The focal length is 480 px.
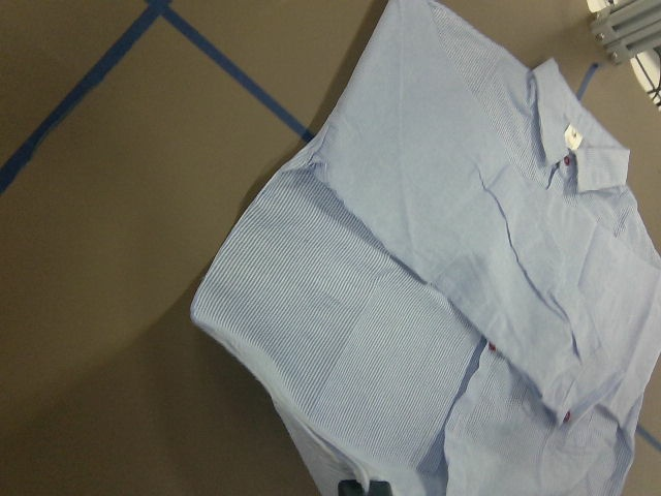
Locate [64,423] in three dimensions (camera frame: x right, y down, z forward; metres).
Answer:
(-0.170, 0.110, 0.306)

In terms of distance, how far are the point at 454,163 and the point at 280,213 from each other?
195mm

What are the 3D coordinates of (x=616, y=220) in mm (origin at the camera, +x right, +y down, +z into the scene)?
(360, -38, 605)

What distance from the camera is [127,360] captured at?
1.069 feet

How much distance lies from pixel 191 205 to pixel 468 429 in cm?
32.8

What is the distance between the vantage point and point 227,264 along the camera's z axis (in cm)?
36.3

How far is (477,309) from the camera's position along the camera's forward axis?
464mm

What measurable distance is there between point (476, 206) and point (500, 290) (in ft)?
0.288

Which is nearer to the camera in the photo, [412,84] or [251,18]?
[251,18]

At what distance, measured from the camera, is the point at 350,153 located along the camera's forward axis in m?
0.410

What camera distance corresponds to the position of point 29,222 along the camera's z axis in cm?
30.4

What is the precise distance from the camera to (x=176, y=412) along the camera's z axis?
33.8 centimetres

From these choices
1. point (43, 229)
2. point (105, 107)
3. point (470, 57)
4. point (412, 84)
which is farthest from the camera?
point (470, 57)

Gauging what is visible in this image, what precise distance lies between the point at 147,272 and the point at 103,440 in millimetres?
114

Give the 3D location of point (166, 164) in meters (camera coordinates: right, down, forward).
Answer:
(-0.119, -0.062, 0.347)

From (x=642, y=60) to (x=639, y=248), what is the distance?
26.5 centimetres

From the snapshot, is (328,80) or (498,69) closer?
(328,80)

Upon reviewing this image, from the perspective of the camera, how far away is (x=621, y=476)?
0.562 m

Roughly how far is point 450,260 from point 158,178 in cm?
26.9

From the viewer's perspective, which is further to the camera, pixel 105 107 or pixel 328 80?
pixel 328 80

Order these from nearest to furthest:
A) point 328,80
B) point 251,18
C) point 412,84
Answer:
1. point 251,18
2. point 328,80
3. point 412,84

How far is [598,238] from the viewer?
1.902 ft

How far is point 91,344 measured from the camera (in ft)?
1.035
